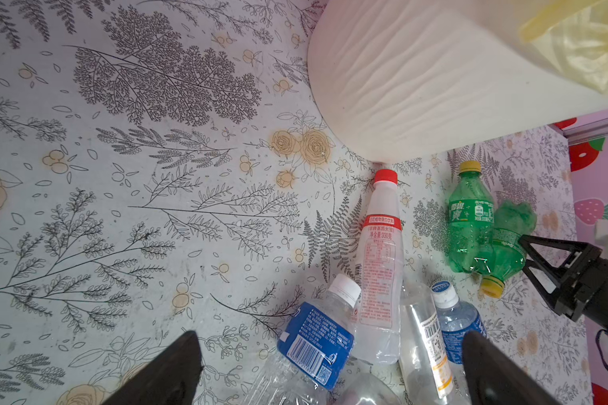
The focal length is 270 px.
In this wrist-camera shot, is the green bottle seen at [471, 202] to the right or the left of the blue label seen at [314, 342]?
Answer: Right.
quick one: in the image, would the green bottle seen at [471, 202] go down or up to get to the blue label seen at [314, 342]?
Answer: Down.
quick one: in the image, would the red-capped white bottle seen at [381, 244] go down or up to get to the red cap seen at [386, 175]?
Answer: Up.
